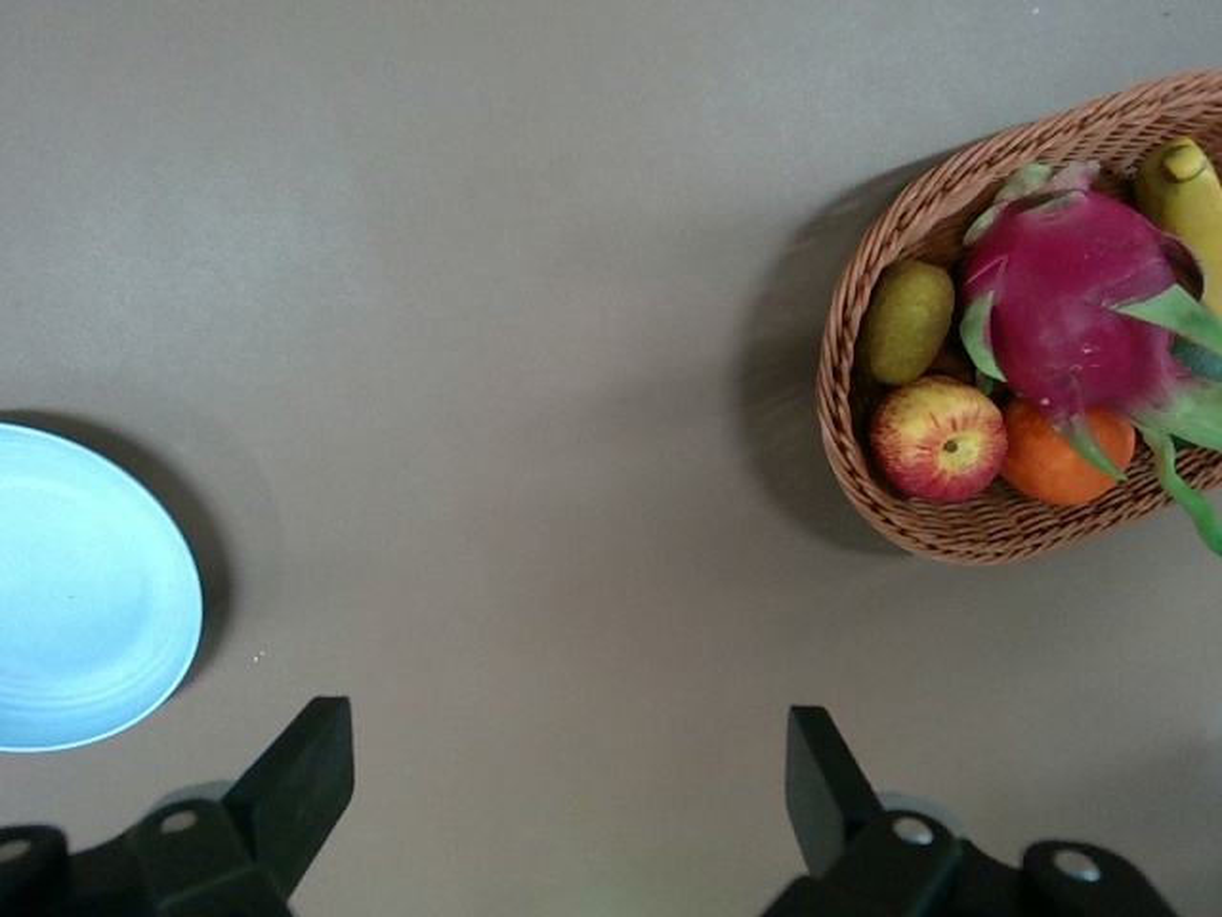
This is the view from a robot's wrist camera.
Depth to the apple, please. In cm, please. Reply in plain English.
The apple sits 40.0cm from the camera.

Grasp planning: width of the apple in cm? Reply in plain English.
For the apple, the width is 7.6cm.

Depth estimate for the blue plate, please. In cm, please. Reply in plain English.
The photo places the blue plate at a depth of 42.7cm.

